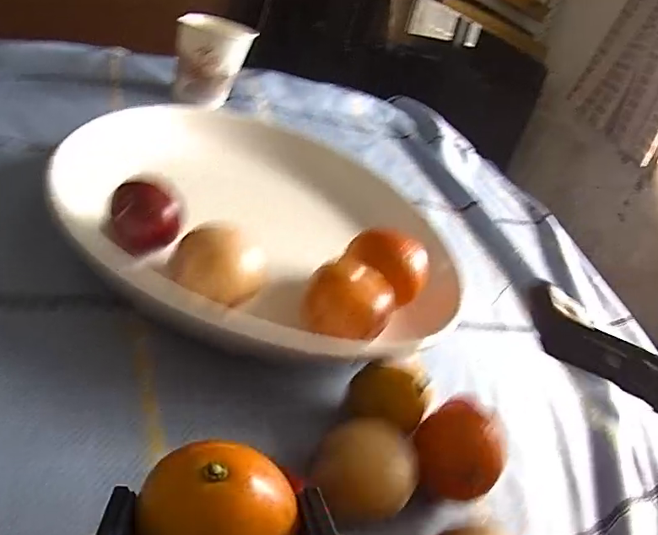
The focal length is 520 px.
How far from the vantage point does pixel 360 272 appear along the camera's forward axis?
255mm

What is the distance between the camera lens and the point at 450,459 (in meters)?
0.206

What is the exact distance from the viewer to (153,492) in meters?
0.096

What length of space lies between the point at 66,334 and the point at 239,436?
9.0 cm

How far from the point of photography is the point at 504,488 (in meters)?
0.251

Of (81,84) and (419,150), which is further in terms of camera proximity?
(419,150)

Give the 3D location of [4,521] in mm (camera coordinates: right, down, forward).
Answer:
(-106, 82, 132)

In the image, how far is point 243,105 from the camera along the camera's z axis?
20.67 inches

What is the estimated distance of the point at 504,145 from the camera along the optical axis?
67.02 inches

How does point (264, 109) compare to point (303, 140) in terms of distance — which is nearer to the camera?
point (303, 140)

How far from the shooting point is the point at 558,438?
1.010 ft

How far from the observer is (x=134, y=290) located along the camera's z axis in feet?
0.680

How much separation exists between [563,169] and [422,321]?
5.225 ft

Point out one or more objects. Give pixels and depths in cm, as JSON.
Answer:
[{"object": "bowl", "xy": [425, 334], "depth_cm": 27.0}]

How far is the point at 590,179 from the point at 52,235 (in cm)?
168.8

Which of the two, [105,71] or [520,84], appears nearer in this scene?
[105,71]

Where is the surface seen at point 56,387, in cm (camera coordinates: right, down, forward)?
(-10.9, 4.6, 18.4)

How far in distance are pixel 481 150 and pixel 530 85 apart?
0.298m
